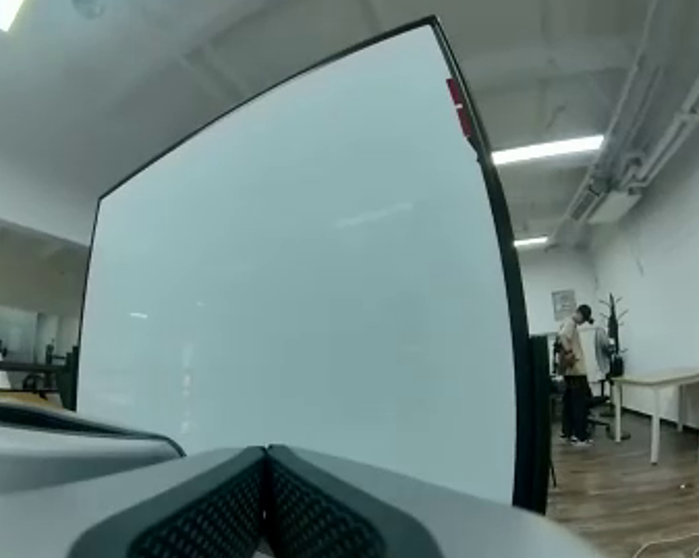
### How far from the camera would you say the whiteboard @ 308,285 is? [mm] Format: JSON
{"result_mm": 538}

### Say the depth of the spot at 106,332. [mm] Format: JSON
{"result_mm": 767}

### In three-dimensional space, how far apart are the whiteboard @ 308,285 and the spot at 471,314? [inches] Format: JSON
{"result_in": 10.4}

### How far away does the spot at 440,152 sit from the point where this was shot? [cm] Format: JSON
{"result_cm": 48.4}

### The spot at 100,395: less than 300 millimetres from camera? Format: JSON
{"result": false}

